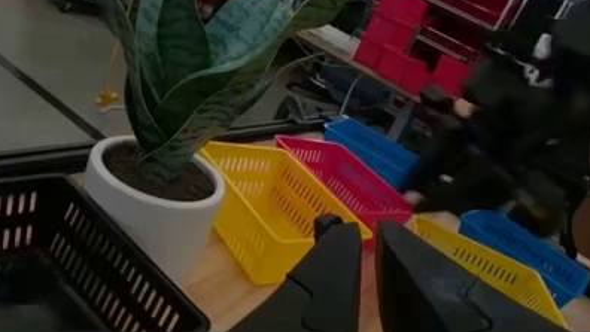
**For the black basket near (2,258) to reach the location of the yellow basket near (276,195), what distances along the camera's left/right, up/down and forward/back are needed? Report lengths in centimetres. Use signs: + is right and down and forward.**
(14.4, -2.2, 22.6)

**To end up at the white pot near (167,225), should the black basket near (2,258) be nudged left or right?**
right

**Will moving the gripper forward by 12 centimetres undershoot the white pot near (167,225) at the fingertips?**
Yes.

